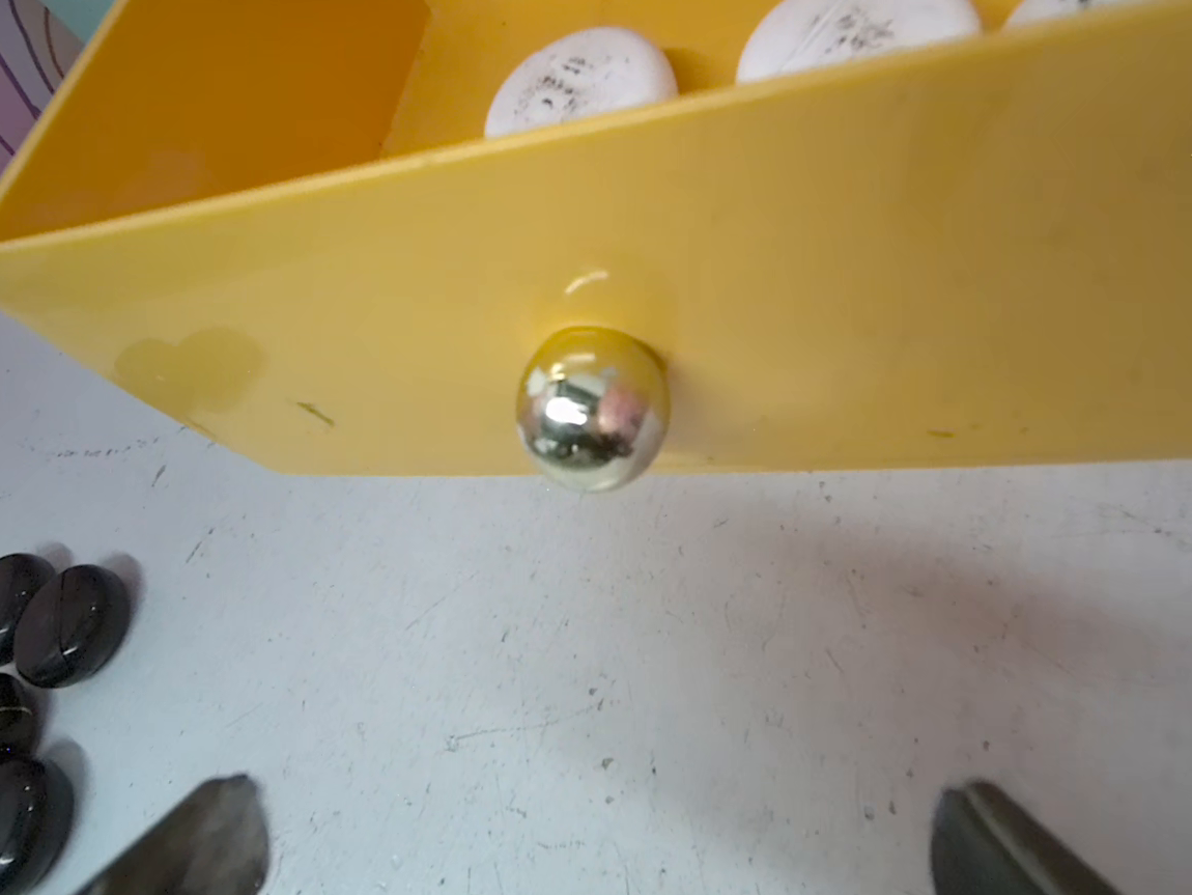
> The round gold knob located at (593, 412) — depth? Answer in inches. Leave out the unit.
3.8
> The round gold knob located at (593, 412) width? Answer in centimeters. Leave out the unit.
2.2
